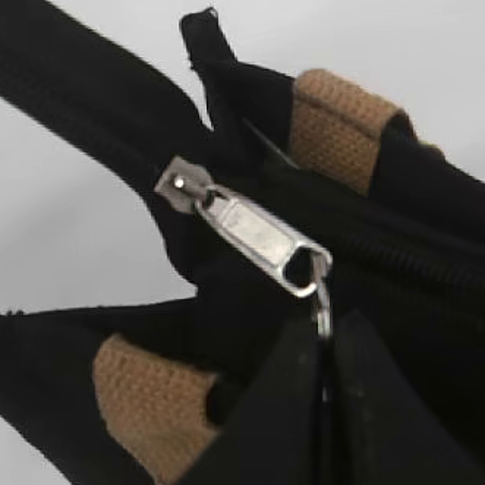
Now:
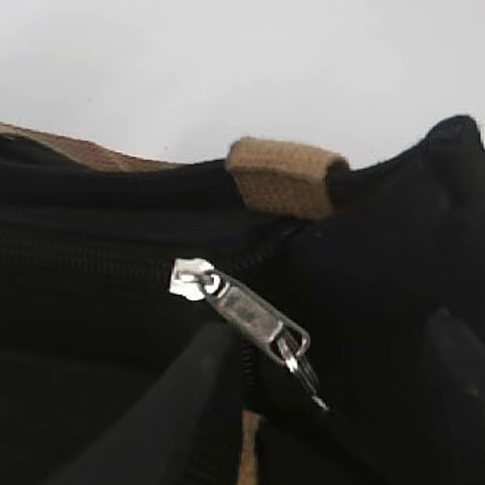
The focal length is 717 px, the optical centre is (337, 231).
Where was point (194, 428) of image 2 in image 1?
on the gripper
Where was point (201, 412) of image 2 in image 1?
on the gripper
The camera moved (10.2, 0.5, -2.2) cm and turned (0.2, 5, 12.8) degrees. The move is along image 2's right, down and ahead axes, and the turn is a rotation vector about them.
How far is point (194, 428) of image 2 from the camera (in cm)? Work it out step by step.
Match in image 1: it moves with the camera, so can't triangulate
Estimated depth ≈ 8.6 cm
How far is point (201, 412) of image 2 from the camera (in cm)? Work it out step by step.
Match in image 1: it moves with the camera, so can't triangulate
Estimated depth ≈ 8.9 cm
